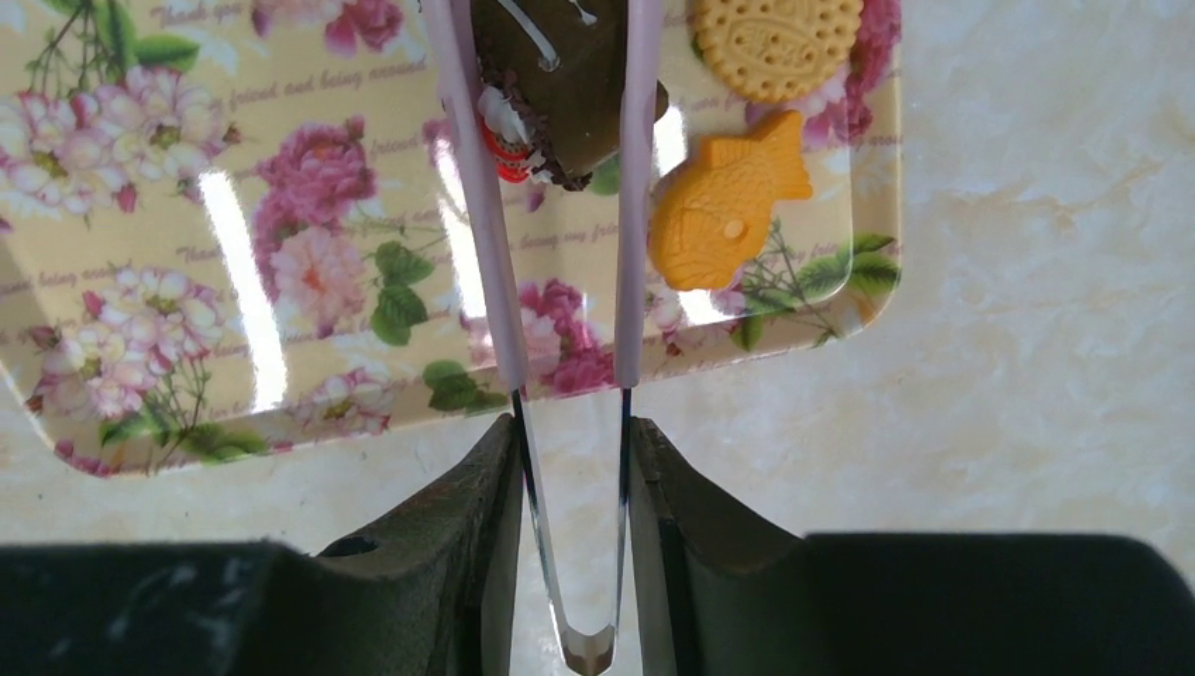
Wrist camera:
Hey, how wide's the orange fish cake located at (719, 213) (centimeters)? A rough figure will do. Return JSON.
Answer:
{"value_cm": 3}
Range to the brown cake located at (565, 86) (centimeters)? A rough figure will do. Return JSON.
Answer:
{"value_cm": 12}
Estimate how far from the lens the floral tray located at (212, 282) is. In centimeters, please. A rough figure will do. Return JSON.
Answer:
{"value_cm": 20}
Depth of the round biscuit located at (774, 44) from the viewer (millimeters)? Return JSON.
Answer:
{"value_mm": 176}
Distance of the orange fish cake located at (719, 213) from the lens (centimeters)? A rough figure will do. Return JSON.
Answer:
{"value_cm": 19}
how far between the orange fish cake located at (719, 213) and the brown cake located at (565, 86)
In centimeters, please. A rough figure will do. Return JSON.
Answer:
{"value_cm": 8}
